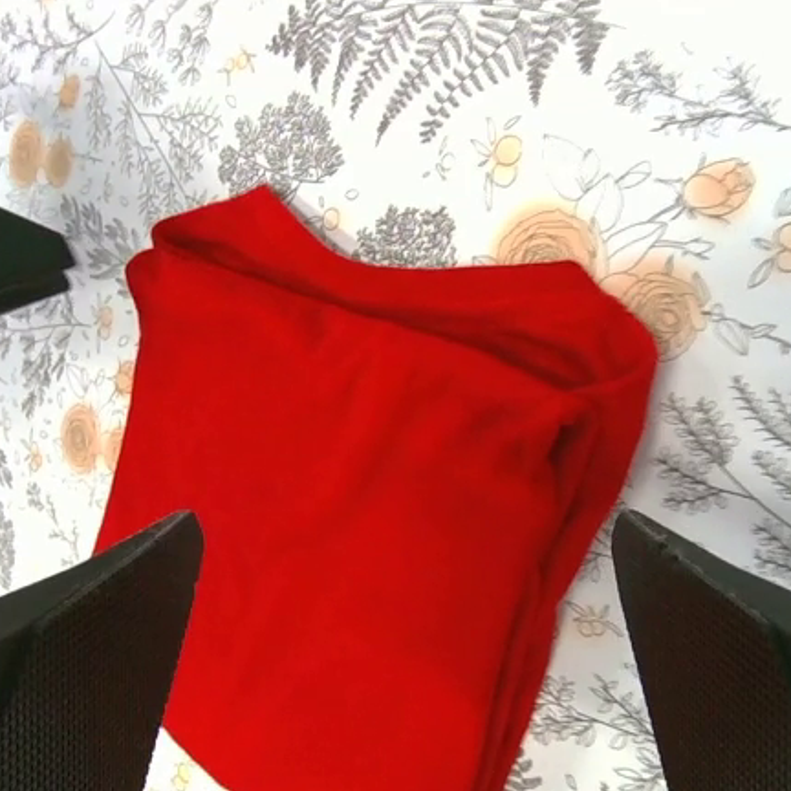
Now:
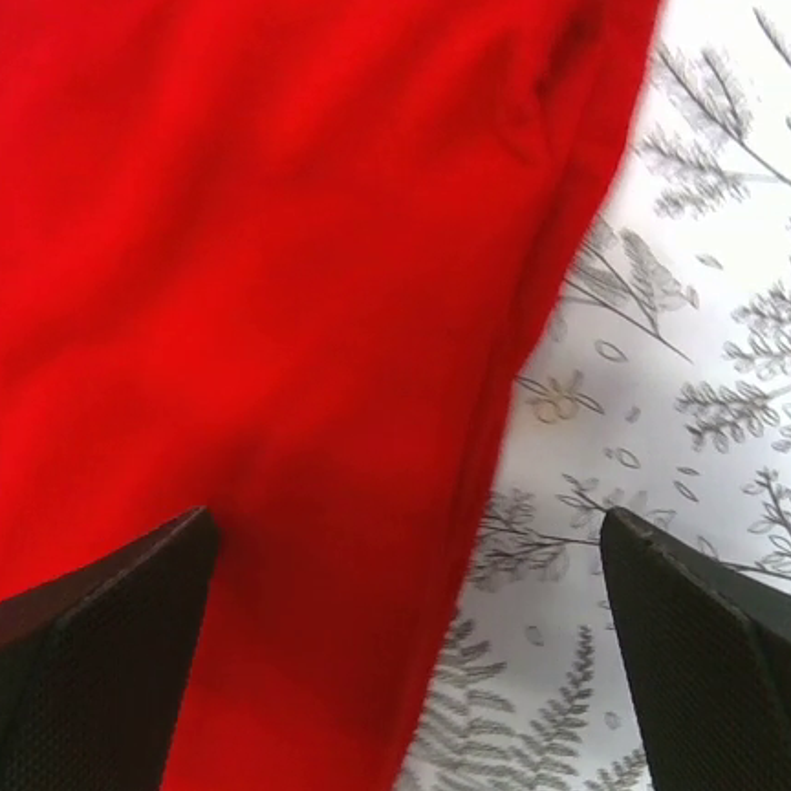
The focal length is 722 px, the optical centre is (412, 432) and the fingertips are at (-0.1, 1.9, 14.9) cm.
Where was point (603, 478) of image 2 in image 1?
[621, 681]
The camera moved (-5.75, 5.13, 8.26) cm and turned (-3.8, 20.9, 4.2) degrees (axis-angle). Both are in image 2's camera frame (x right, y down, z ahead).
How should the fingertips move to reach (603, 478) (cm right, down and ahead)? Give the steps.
Match in image 1: (621, 681)
Lens distortion: small
Corrected for the turn = (621, 681) rotated by (3.8, -20.9, -4.2) degrees = (366, 614)
Parallax in x = 366 - 603 = -237 px
Pixels from centre = 366 - 412 = -46 px
Depth = (focal length * move right - pixels from centre * move ahead) / parallax = (722 * (-5.75) - (-46) * 8.26) / (-237) = (-4151.5 - (-379.96)) / (-237) = -3771.54 / (-237) = 15.9 cm
Right of the camera = (x - centre x) * depth / focal length = (603 - 412) * 15.9 / 722 = 4.2 cm
Down from the camera = (y - centre y) * depth / focal length = (478 - 432) * 15.9 / 722 = 1.0 cm
From the fingertips = (right, down, depth) - fingertips = (4.2, 1.0, 15.9) - (-0.1, 1.9, 14.9) = (4.3, -0.9, 1.0) cm
If I closed now, would that point be between the fingertips? maybe
